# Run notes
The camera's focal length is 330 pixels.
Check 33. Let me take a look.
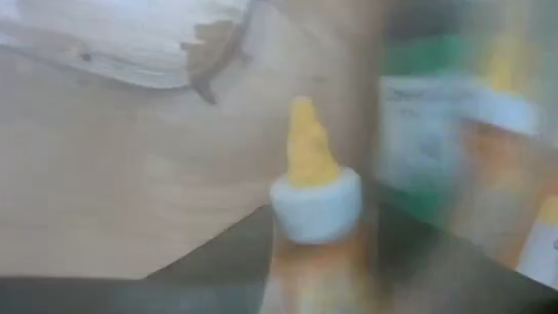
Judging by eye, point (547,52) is 12.2 cm from the camera.
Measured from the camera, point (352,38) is 11.2 cm away.
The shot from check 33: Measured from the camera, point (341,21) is 11.0 cm away.
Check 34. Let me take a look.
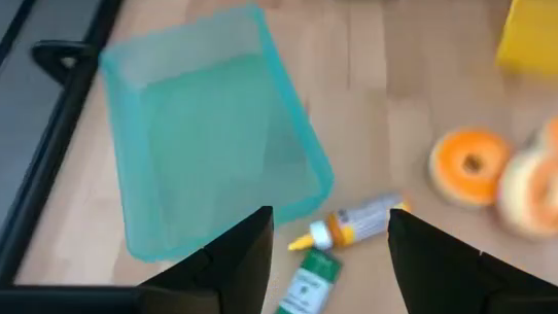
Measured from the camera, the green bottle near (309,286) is 27.9 cm away.
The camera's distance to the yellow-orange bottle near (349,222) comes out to 31.1 cm.
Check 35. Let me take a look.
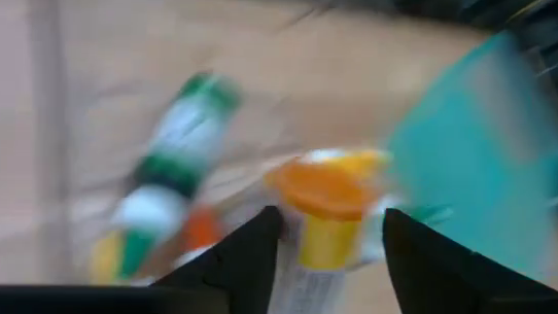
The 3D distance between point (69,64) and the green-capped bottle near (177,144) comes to 8.5 cm.
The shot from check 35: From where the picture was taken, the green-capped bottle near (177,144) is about 17.3 cm away.
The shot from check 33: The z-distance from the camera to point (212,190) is 12.0 cm.
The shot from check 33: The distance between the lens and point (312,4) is 10.8 cm.
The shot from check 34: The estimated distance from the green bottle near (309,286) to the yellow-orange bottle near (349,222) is 7.1 cm.
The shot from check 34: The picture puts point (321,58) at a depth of 43.0 cm.
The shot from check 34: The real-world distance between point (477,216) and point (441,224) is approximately 3.8 cm.
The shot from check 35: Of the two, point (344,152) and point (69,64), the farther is point (344,152).
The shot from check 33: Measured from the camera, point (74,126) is 10.8 cm away.
